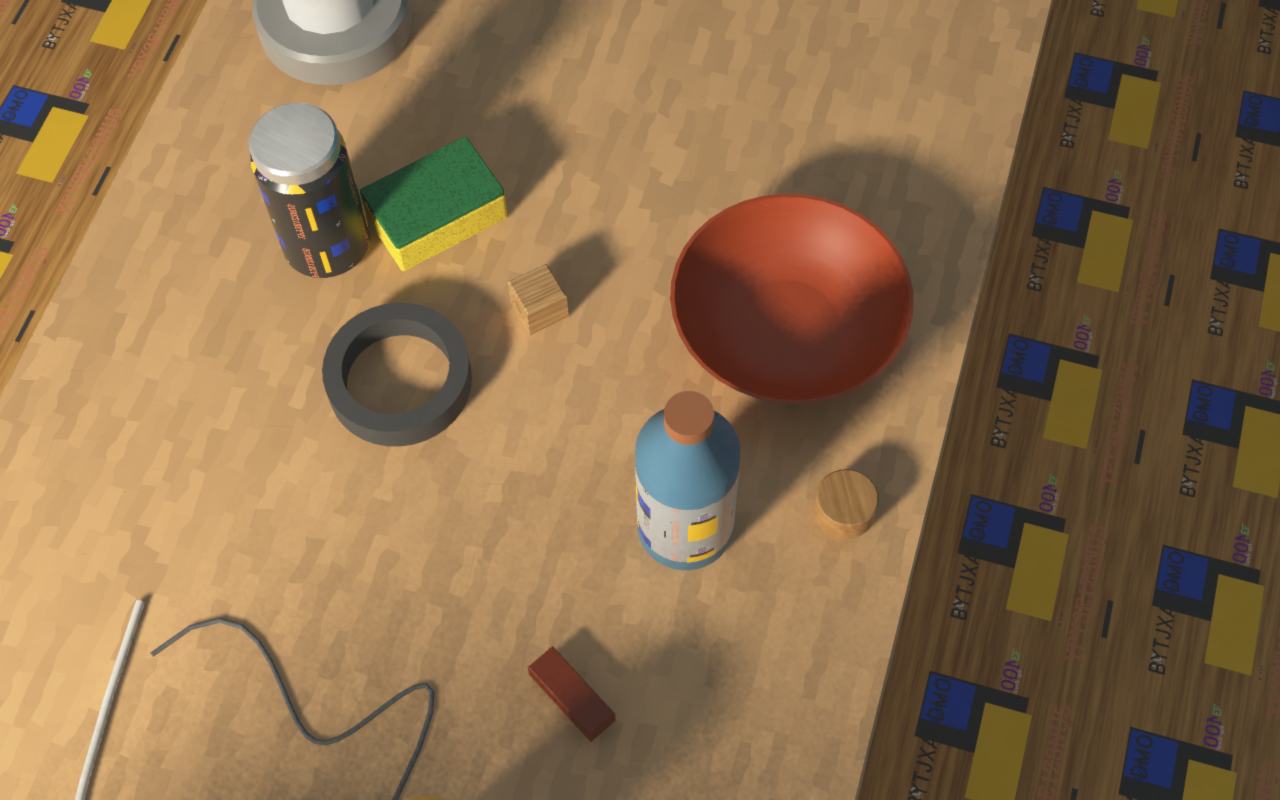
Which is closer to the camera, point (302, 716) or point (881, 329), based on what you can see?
point (302, 716)

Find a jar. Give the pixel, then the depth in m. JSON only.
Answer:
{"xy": [309, 189], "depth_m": 1.182}

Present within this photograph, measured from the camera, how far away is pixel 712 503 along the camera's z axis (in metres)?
1.088

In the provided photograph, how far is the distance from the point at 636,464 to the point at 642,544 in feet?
0.375

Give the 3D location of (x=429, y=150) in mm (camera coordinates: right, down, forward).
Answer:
(-162, -192, 1338)

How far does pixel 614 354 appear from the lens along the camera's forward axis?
4.118ft

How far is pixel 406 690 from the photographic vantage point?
1.139 metres

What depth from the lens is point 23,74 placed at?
2134mm

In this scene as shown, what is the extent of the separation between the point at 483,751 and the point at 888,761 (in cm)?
71.6

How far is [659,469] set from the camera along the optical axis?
1.068 m

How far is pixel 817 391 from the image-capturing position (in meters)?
1.217

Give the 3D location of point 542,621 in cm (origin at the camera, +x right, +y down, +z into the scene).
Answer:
(-6.5, 14.8, 116.3)

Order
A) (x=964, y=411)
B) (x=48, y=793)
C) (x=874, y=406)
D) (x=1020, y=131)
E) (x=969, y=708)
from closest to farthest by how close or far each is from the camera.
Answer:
(x=48, y=793), (x=874, y=406), (x=1020, y=131), (x=969, y=708), (x=964, y=411)

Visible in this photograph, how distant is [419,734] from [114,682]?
205 millimetres

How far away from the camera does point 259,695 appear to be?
114.2cm

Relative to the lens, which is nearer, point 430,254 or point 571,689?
point 571,689

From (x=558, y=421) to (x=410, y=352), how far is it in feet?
0.400

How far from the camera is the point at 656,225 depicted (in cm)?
130.5
